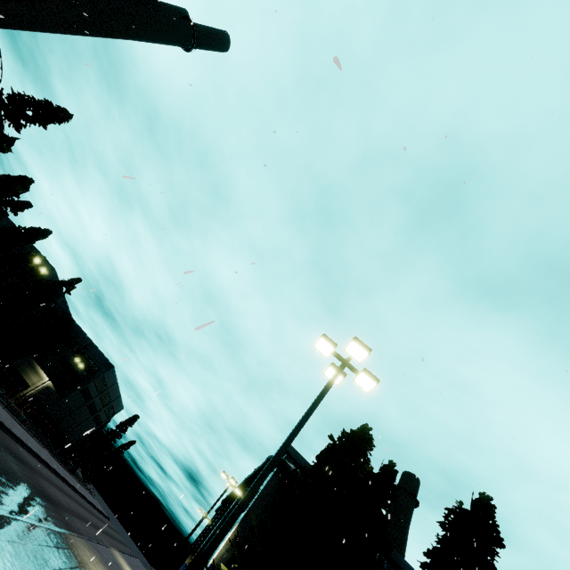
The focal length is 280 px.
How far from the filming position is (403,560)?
25.2m

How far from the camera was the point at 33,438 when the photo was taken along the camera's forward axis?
3878cm

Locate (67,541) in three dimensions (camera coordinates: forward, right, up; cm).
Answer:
(1764, -1348, -1590)

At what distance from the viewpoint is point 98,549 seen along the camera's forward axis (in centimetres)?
2636

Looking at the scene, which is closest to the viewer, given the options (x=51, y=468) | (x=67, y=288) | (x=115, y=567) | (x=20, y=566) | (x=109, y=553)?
(x=20, y=566)

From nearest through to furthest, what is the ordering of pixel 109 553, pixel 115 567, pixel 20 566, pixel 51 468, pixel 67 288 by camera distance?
pixel 20 566
pixel 115 567
pixel 109 553
pixel 51 468
pixel 67 288

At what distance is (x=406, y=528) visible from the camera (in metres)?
33.4

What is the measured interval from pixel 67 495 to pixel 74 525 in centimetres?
1143

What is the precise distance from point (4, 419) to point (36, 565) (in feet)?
79.1

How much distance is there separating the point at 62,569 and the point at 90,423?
229ft

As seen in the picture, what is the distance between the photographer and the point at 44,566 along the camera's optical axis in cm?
1149

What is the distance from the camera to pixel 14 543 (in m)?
10.4

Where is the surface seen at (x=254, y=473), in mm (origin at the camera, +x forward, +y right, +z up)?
(32281, -3480, -21336)

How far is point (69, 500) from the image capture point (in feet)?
106

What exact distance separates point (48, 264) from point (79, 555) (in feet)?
173

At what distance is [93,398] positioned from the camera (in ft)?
206

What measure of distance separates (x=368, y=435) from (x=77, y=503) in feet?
139

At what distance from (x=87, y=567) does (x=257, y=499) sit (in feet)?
41.2

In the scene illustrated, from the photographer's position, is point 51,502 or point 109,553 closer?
point 51,502

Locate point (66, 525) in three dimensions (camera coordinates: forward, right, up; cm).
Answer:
(2261, -1735, -1904)

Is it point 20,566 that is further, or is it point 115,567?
point 115,567

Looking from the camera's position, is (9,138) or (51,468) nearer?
(51,468)

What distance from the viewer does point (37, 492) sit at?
2123 cm
